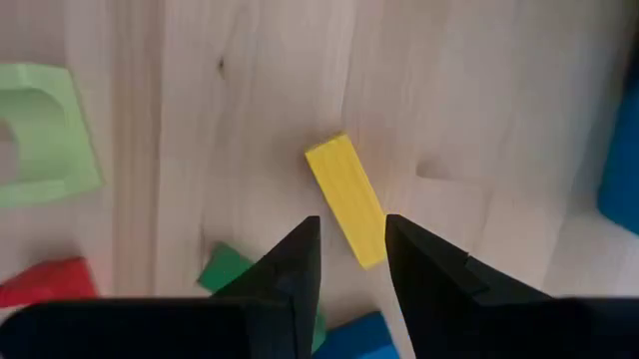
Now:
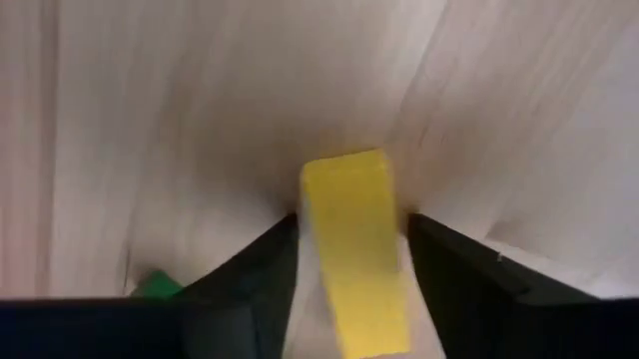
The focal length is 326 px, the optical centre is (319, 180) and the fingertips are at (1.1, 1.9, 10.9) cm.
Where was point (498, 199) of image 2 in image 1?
[416, 148]
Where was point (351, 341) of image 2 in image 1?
[360, 253]
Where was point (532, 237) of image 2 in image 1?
[445, 167]
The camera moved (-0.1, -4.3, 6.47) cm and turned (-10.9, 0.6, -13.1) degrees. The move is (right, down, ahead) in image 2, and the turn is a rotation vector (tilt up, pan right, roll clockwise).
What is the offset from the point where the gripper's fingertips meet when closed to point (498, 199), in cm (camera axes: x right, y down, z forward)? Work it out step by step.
Same point in image 1: (416, 148)
Lens distortion: small
Without the rotation = (416, 148) rotated by (10.9, -0.6, 13.1) degrees = (427, 108)
Disparity in y = 108 − 199 = -91 px
Pixels from centre = 108 − 180 = -72 px
Depth = (focal length × move down − pixels from centre × move ahead) / disparity = (326 × (-4.3) − (-72) × 6.47) / (-91) = (-1401.8 − (-465.84)) / (-91) = -935.96 / (-91) = 10.3 cm
Right of the camera = (x − centre x) × depth / focal length = (498 − 319) × 10.3 / 326 = 5.7 cm
Down from the camera = (y − centre y) × depth / focal length = (199 − 180) × 10.3 / 326 = 0.6 cm
Offset = (right, down, depth) − fingertips = (5.7, 0.6, 10.3) − (1.1, 1.9, 10.9) = (4.6, -1.3, -0.6) cm
Between the fingers? maybe
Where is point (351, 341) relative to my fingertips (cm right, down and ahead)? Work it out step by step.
Same point in image 1: (360, 253)
Lens distortion: small
Without the rotation = (360, 253) rotated by (10.9, -0.6, 13.1) degrees = (345, 197)
Disparity in y = 197 − 341 = -144 px
Pixels from centre = 197 − 180 = 17 px
Depth = (focal length × move down − pixels from centre × move ahead) / disparity = (326 × (-4.3) − 17 × 6.47) / (-144) = (-1401.8 − 109.99) / (-144) = -1511.79 / (-144) = 10.5 cm
Right of the camera = (x − centre x) × depth / focal length = (351 − 319) × 10.5 / 326 = 1.0 cm
Down from the camera = (y − centre y) × depth / focal length = (341 − 180) × 10.5 / 326 = 5.2 cm
Offset = (right, down, depth) − fingertips = (1.0, 5.2, 10.5) − (1.1, 1.9, 10.9) = (-0.1, 3.3, -0.4) cm
Between the fingers? no
